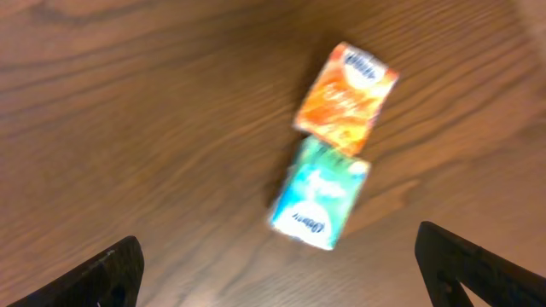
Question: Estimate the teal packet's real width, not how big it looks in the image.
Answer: About 5.4 cm.

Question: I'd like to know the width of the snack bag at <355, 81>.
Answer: roughly 5.3 cm

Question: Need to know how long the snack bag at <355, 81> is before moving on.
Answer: Maybe 7.4 cm.

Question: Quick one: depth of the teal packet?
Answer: 20.9 cm or so.

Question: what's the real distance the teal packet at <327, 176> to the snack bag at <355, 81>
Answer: About 7.5 cm apart.

